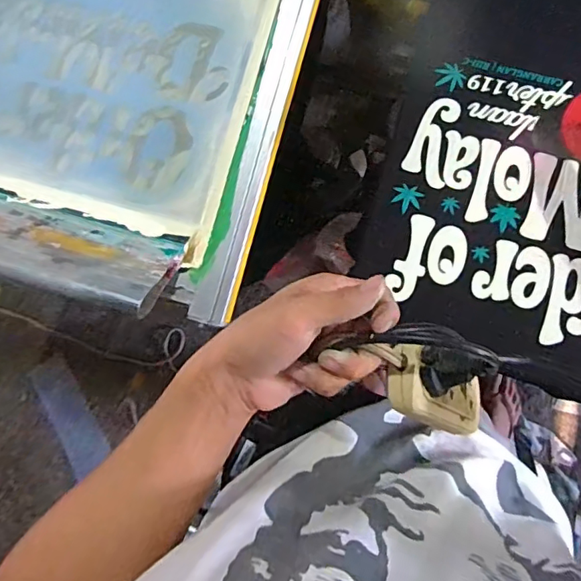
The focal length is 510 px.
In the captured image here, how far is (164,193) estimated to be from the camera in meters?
0.629

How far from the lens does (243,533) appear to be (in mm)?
334

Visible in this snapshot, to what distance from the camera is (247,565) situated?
0.306m

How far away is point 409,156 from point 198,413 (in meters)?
0.373

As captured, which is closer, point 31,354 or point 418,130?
point 418,130

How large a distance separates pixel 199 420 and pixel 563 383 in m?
0.392

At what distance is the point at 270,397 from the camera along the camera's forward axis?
0.370 metres

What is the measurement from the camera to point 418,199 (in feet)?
1.879

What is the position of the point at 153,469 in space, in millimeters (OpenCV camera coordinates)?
(-82, 108, 373)

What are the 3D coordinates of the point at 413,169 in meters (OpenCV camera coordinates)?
(0.147, -0.144, 0.577)

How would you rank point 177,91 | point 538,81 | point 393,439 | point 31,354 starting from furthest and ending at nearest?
point 31,354
point 177,91
point 538,81
point 393,439

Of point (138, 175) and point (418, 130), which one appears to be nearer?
point (418, 130)

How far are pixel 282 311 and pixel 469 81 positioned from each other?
16.49 inches

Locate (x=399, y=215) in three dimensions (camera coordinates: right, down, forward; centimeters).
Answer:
(12.7, -8.8, 57.4)

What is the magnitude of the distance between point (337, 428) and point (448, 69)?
0.423 m

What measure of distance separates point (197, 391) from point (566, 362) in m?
0.397

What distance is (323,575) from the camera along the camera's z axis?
301 millimetres

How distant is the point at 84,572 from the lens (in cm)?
37.7

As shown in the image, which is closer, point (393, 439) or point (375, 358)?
point (375, 358)

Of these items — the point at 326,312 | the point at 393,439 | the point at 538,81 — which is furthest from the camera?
the point at 538,81

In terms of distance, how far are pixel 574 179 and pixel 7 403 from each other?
1.670 m

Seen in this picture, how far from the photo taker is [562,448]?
1.360 metres

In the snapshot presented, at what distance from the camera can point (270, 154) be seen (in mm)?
571
